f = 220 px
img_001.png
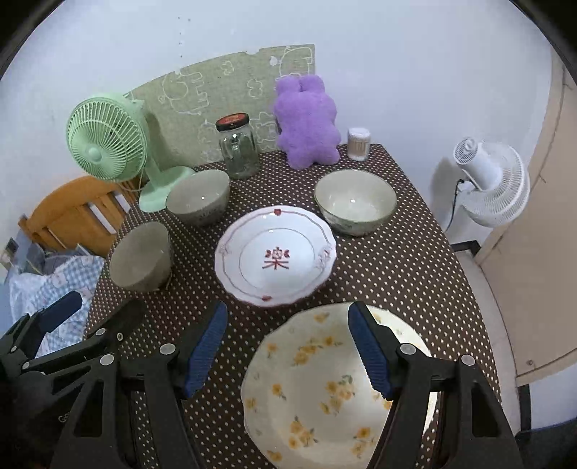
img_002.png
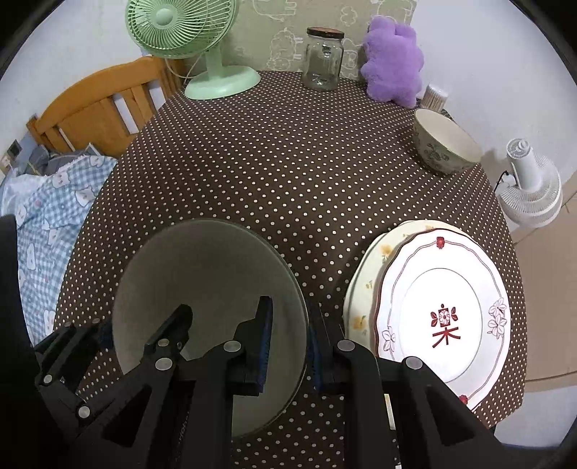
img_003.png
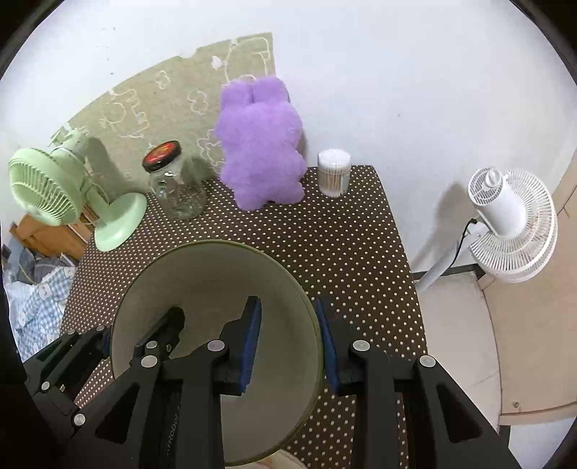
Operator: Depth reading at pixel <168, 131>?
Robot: 36 cm
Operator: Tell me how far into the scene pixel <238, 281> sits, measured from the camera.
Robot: 13 cm
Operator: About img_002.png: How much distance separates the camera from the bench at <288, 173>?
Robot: 27 cm
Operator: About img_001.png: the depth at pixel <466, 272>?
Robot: 102 cm
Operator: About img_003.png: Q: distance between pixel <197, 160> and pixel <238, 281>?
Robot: 40 cm
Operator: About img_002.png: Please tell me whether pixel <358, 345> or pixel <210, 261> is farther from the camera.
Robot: pixel <210, 261>
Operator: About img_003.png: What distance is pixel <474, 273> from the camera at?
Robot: 97 cm
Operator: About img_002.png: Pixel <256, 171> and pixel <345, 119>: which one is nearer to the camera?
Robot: pixel <256, 171>
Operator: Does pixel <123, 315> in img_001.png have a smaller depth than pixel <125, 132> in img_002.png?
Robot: yes
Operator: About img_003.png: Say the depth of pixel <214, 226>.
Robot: 38 cm
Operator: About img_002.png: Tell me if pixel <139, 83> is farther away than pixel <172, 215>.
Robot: yes
